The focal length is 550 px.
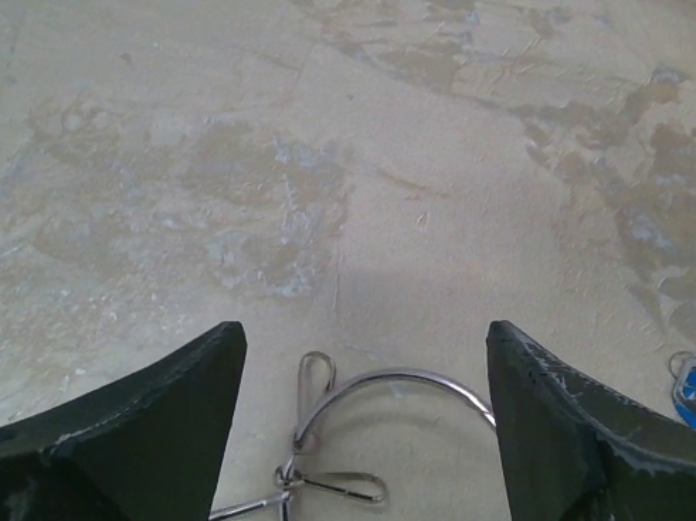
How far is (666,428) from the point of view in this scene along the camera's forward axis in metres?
0.075

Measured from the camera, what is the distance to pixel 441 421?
8.14 inches

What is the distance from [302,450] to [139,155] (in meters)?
0.143

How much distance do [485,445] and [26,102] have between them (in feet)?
0.797

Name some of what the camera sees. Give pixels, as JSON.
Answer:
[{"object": "keyring", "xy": [410, 385]}]

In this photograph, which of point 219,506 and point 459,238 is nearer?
point 219,506

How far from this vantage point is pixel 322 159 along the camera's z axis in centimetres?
24.9

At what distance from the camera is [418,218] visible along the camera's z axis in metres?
0.239

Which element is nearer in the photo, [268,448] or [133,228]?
[268,448]

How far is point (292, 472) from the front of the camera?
0.198 metres

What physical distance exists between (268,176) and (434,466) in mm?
137

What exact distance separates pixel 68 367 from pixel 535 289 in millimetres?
183

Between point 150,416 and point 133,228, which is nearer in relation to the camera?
point 150,416

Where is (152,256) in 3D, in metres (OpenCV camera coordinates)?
(-0.078, -0.002, 0.227)

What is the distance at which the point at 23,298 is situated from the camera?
0.715 ft

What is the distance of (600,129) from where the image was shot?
264mm

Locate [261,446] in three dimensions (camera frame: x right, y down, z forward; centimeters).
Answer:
(-3.0, 6.6, 20.1)

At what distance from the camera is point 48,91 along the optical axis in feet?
0.838
